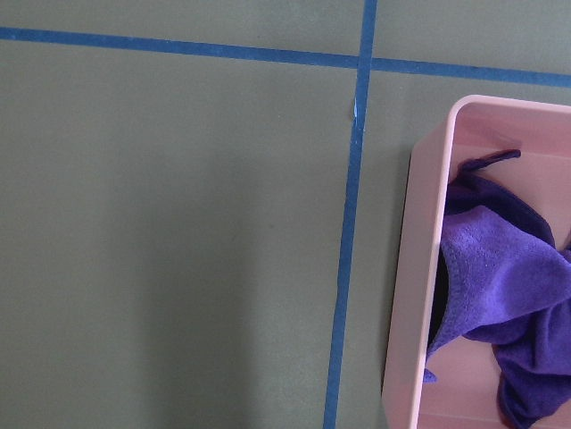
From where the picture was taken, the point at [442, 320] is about 0.23 meters away.
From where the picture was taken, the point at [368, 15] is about 0.33 meters away.
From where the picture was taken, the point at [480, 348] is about 0.33 meters away.
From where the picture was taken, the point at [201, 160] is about 0.34 meters away.
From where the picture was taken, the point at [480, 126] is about 0.28 meters away.
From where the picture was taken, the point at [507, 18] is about 0.33 meters away.
